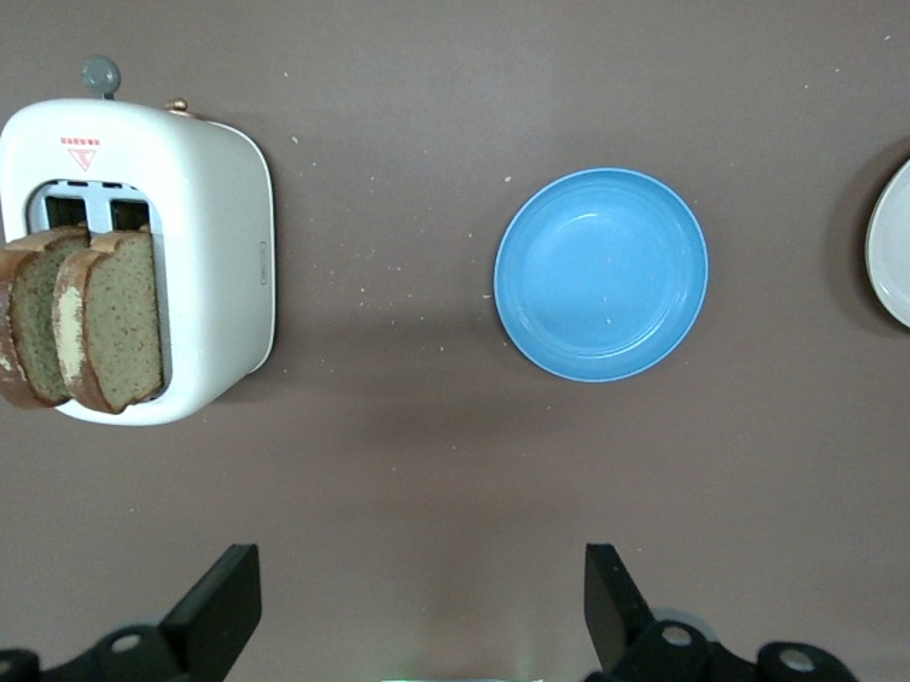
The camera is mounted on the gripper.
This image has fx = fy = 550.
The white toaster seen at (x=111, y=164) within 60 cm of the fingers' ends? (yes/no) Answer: yes
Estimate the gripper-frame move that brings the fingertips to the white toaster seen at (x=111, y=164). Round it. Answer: The gripper should go 21 cm left, 16 cm up and 20 cm forward.
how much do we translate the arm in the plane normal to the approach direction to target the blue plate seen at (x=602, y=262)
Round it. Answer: Move 14 cm right and 11 cm up.
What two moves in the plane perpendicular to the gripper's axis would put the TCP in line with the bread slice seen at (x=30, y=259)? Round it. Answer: In the end effector's frame, pointing the fingers straight at the bread slice seen at (x=30, y=259) calls for a shift of 24 cm left and 10 cm up.
